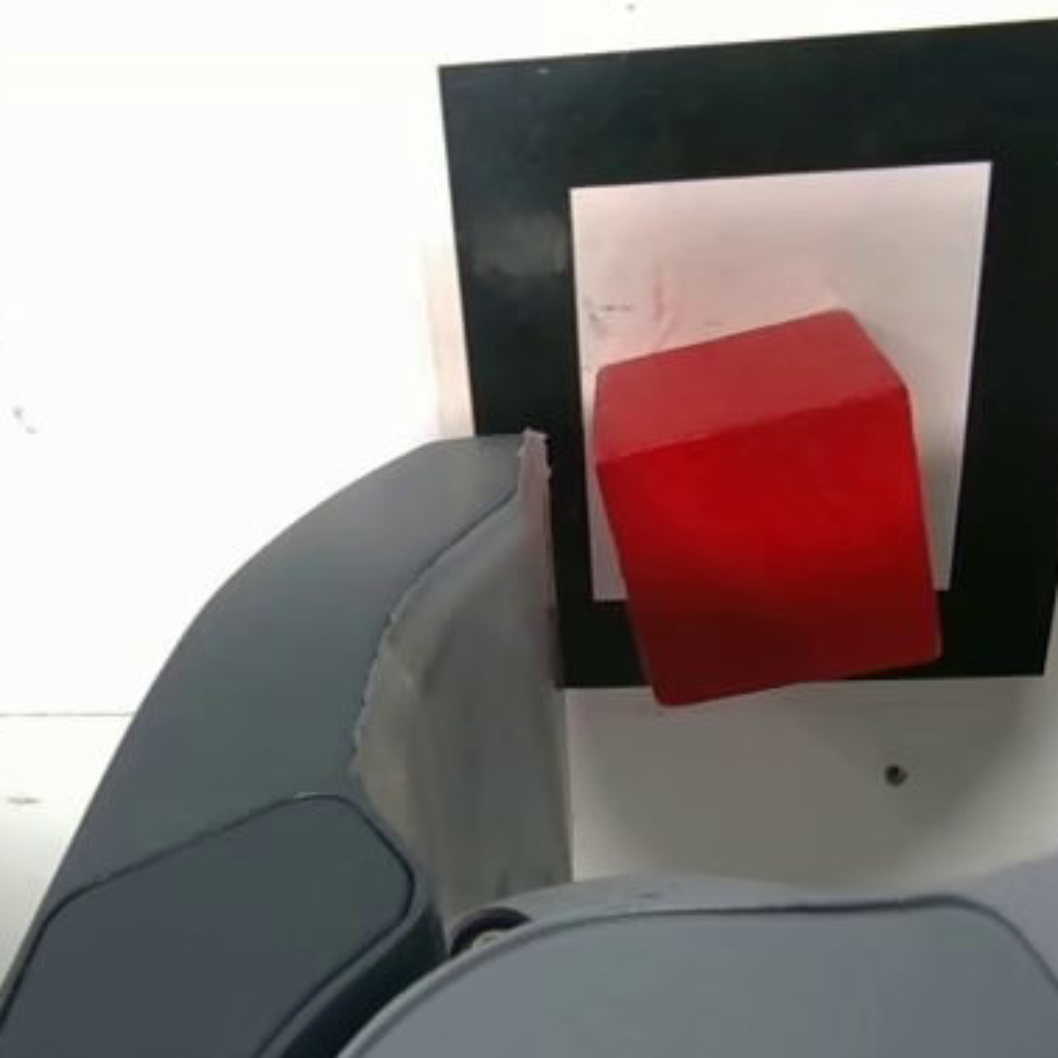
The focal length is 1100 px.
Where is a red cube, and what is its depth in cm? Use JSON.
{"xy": [754, 449], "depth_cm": 13.7}
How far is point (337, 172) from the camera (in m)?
0.164
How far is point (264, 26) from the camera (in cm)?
15.6
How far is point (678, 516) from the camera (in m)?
0.141
